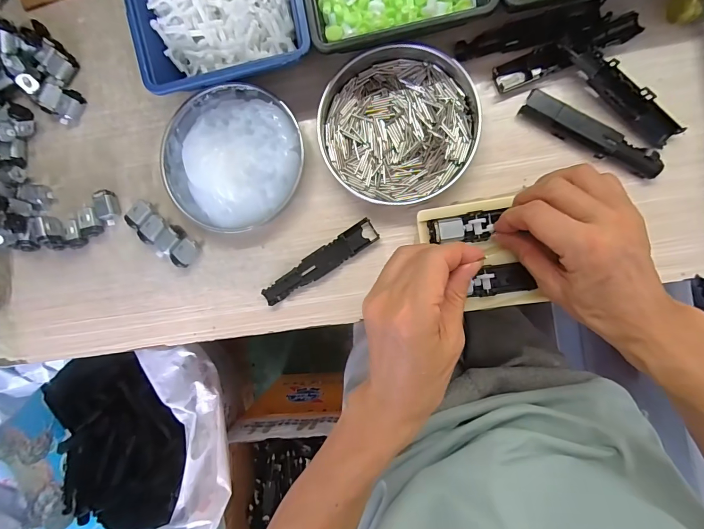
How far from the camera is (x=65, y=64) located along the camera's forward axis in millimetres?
366

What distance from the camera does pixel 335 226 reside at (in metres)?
0.34

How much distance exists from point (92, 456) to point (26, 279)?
453 millimetres

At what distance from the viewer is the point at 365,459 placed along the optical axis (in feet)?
0.83

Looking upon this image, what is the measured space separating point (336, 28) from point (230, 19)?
9.2cm

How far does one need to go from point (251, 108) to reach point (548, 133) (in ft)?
0.85

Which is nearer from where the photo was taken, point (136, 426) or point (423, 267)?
point (423, 267)

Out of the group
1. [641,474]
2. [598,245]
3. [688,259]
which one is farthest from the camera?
[641,474]

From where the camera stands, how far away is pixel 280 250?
34.8cm

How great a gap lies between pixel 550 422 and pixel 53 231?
19.98 inches

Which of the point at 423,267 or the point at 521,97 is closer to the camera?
the point at 423,267

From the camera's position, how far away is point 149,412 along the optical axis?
2.112 feet

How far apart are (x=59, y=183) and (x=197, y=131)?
165 mm

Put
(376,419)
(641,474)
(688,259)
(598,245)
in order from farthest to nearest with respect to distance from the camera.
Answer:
(641,474) → (688,259) → (376,419) → (598,245)

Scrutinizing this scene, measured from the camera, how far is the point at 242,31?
1.026ft

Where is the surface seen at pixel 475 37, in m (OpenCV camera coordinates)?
(0.108, -0.198, 0.319)

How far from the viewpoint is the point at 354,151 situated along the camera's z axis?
331 mm

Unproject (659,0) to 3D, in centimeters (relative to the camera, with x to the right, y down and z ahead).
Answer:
(25.5, -21.9, 30.4)

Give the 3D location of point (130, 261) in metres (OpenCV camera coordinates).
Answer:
(-0.220, -0.003, 0.364)

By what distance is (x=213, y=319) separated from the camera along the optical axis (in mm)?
358

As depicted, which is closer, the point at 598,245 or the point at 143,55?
the point at 598,245

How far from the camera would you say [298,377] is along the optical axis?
980 millimetres

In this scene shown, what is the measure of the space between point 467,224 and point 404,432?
0.17m
